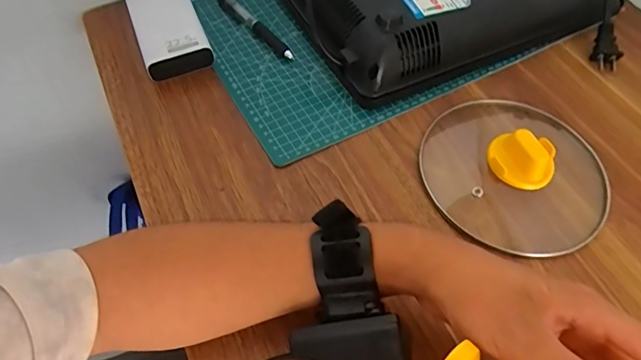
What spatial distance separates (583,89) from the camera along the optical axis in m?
0.474

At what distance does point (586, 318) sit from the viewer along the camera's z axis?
231mm

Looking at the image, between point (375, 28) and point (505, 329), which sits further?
point (375, 28)

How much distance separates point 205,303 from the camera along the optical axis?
0.283 meters

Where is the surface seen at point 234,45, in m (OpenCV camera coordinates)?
(-0.093, -0.146, 0.485)

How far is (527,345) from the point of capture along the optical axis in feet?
0.713

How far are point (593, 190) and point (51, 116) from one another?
76.2 centimetres

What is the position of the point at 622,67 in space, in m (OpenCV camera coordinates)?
(0.317, -0.118, 0.485)

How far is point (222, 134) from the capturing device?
1.388 feet

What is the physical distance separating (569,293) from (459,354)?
2.63 inches

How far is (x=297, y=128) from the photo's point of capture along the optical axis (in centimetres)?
42.0

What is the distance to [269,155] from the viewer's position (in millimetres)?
399

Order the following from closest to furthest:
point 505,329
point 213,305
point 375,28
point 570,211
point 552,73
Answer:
point 505,329, point 213,305, point 570,211, point 375,28, point 552,73

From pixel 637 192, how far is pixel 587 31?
0.672 feet

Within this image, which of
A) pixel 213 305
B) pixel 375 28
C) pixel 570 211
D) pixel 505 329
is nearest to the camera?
pixel 505 329

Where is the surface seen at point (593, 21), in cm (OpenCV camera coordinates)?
(30.4, -17.6, 51.2)

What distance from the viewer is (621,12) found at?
542mm

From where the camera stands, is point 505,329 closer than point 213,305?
Yes

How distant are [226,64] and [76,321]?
0.953ft

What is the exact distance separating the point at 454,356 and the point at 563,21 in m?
0.430

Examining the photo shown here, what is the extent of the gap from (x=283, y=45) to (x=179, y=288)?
29.3 centimetres

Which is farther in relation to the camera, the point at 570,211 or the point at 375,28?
the point at 375,28

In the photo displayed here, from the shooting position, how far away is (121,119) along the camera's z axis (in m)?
0.425
